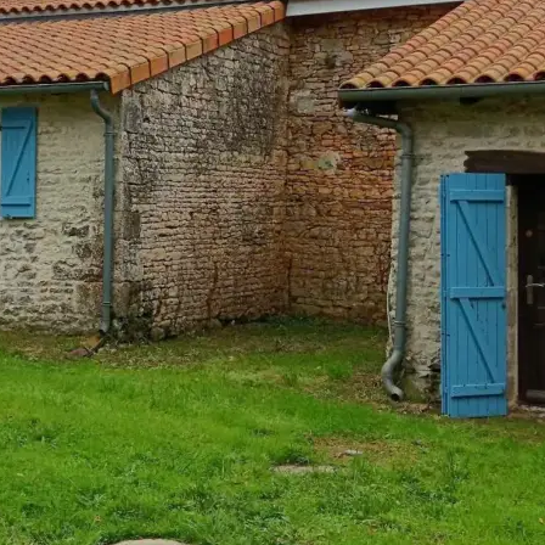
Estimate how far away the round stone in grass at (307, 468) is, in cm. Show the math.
Edges: (272, 469), (335, 469)
Real size ~ 38.2 cm
Apparent size = 335 - 272 = 63 px
Focal length ~ 990 px
Depth = focal length * real size / apparent size = 990 * 38.2 / 63 = 600.3 cm
